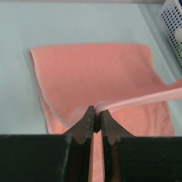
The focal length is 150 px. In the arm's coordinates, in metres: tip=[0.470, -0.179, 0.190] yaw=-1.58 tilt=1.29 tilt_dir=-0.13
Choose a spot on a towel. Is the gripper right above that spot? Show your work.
Towel: pixel (90, 72)
Where the gripper would land: (65, 130)
Error right in the picture ≈ 0.048 m
Error up in the picture ≈ 0.135 m
Picture right, in the arm's axes = (cos(yaw), sin(yaw)) = (cos(-1.58), sin(-1.58)) = (-0.009, -1.000)
Picture up, in the arm's axes = (-sin(yaw), cos(yaw)) = (1.000, -0.009)
Move = error right × picture right + error up × picture up = 0.048 × (-0.009, -1.000) + 0.135 × (1.000, -0.009) = (0.135, -0.049) m
Target = tip + move = (0.470, -0.179) + (0.135, -0.049) = (0.605, -0.228) m
Length of the move = √(0.135² + (-0.049)²) = 0.144 m
Lined up (within 0.02 m)? 0.144 ≥ 0.02, so no
